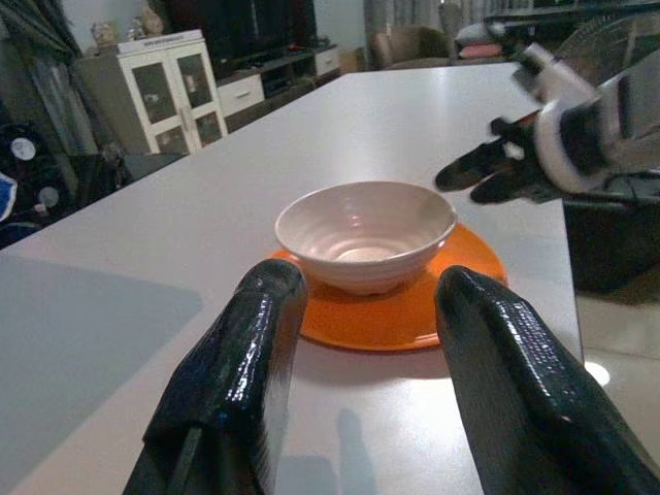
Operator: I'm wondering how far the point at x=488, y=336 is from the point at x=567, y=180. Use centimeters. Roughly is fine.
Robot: about 26 centimeters
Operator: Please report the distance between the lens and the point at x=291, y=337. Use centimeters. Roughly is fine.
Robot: about 8 centimeters
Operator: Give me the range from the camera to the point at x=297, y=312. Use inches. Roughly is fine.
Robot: about 3 inches
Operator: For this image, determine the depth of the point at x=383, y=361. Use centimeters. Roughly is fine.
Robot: about 29 centimeters
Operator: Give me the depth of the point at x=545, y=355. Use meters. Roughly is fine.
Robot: about 0.06 meters
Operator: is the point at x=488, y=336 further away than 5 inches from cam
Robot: no
